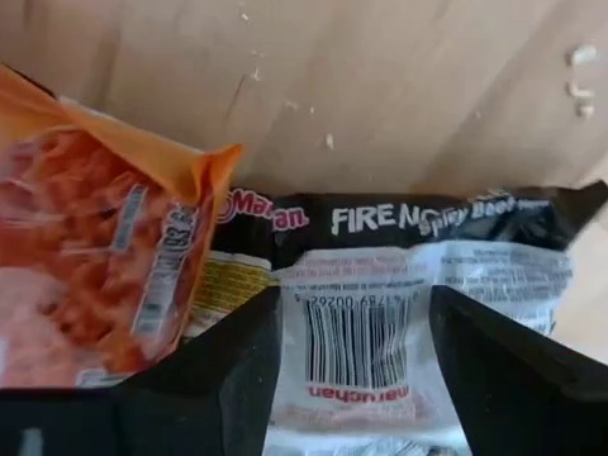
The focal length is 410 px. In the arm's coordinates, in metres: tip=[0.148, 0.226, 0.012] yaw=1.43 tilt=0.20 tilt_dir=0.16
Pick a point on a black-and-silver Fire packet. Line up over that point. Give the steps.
Black-and-silver Fire packet: at (427, 272)
Where the gripper would land: (361, 299)
Gap right in the picture ≈ 0.016 m
Gap up in the picture ≈ 0.008 m
Picture right, in the arm's axes = (cos(yaw), sin(yaw)) = (cos(1.43), sin(1.43)) = (0.140, 0.990)
Picture up, in the arm's axes = (-sin(yaw), cos(yaw)) = (-0.990, 0.140)
Move = gap right * picture right + gap up * picture up = 0.016 * (0.140, 0.990) + 0.008 * (-0.990, 0.140) = (-0.006, 0.017) m
Target = tip + move = (0.148, 0.226) + (-0.006, 0.017) = (0.142, 0.243) m
Length of the move = sqrt((-0.006)^2 + 0.017^2) = 0.018 m
Lined up before the move (within 0.02 m)? 0.018 < 0.02, so yes
